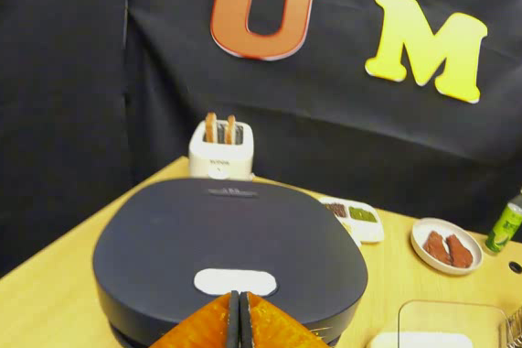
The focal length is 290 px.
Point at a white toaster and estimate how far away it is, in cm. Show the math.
Position in the image: (220, 155)
Edges: (189, 149), (252, 151)
Span in the image = √((252 - 189)² + (151 - 149)²) = 63 px
Actual span ≈ 13.4 cm
Distance from the camera = focal length × actual span / span in the image = 290 × 13.4 / 63 = 61.7 cm
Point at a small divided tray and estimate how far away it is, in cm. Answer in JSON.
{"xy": [360, 217], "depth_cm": 66.6}
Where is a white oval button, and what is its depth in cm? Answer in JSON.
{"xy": [234, 280], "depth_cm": 22.3}
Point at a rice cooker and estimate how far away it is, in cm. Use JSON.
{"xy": [226, 233], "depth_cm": 27.8}
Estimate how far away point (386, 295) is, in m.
0.443
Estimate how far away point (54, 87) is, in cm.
68.8
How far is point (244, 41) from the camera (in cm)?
77.6
